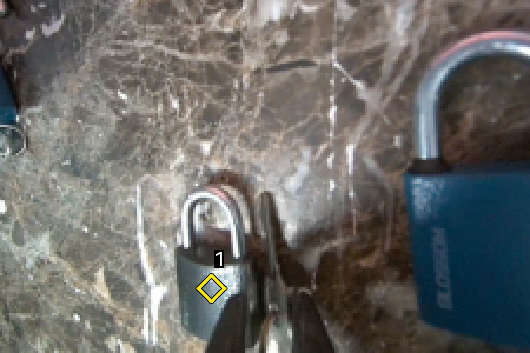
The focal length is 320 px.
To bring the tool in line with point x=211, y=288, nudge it left.
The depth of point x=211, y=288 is 10.7 cm.
